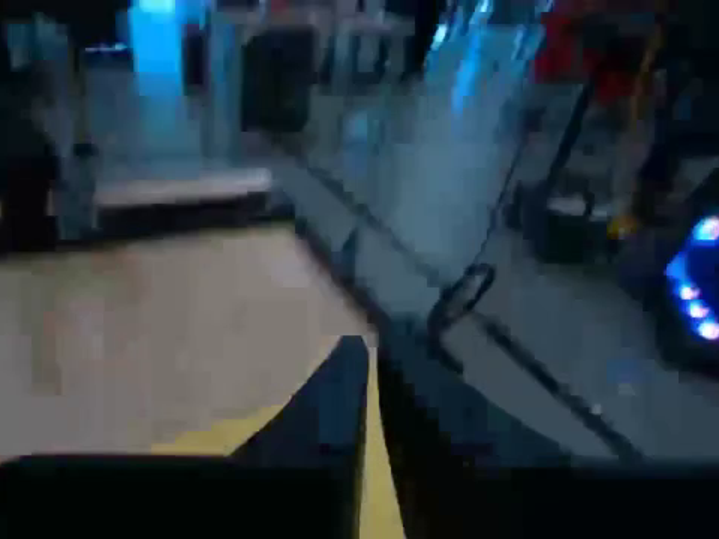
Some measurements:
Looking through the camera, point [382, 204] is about 288.0 centimetres away.
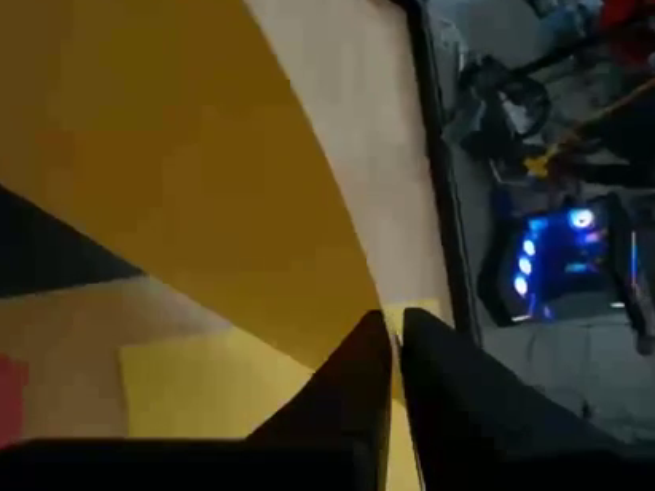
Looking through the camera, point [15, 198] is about 24.1 centimetres away.
